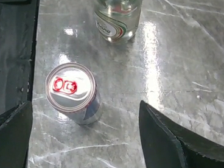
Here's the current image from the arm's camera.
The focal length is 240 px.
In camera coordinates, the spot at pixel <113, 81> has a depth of 14.8 in.
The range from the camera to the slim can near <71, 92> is 9.3 in.
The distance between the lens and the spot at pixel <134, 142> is 13.9 in.
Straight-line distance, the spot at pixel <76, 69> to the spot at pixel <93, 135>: 5.7 in.
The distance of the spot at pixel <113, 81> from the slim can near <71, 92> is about 5.8 in.
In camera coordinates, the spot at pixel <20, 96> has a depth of 14.6 in.
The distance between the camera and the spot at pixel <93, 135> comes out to 14.0 in.
